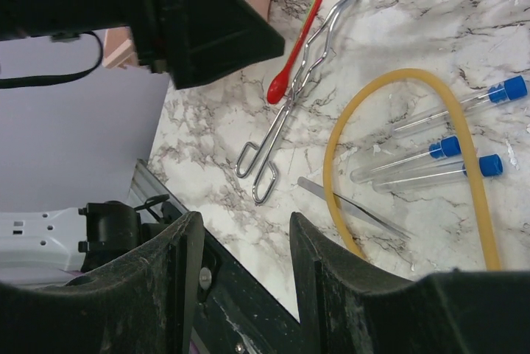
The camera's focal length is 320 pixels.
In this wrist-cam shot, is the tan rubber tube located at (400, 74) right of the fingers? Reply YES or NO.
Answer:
YES
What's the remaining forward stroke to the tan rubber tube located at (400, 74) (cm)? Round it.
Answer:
14
